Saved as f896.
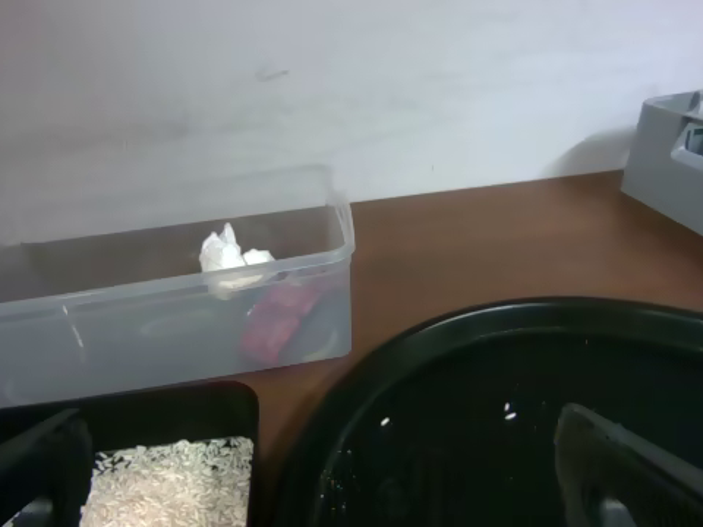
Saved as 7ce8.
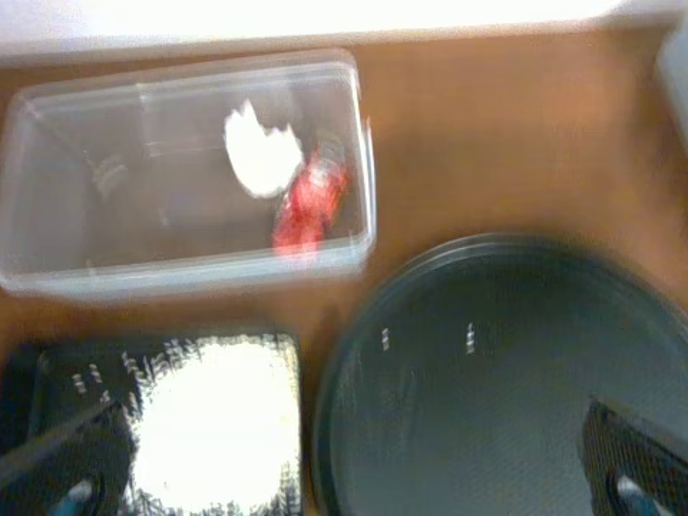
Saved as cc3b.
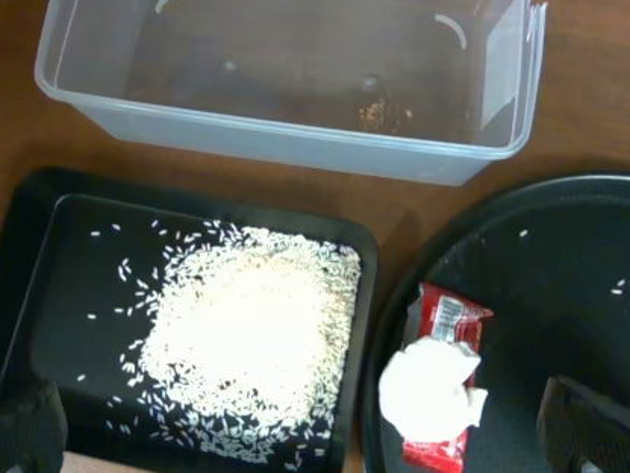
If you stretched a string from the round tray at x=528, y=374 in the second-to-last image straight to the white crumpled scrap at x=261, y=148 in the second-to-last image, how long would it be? About 0.338 metres, straight-line.
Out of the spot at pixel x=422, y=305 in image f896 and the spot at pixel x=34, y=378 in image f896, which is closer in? I'd say the spot at pixel x=34, y=378 in image f896.
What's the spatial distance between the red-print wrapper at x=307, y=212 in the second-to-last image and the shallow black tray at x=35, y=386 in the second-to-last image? My estimate is 0.307 metres.
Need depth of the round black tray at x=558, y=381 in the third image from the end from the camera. Estimated at 0.326 metres.
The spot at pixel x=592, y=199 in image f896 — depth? Looks like 0.571 metres.
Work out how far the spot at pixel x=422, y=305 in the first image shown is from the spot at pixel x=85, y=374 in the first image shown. That's roughly 0.273 metres.
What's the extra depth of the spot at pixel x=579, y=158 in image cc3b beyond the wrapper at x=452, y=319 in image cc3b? by 0.067 metres
